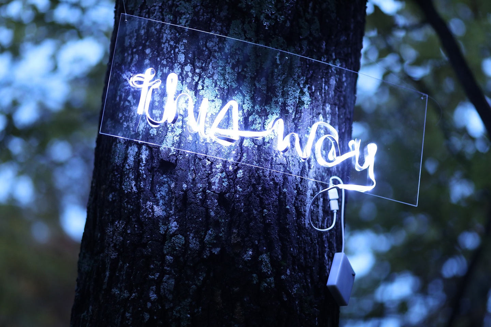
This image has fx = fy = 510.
The white power adapter box is approximately 4.1 centimetres in width.
Judging from the image, the neon sign at (262, 110) is about 49.8 centimetres long.
Relative to the camera, the neon sign at (262, 110) sits at a depth of 78.6 centimetres.
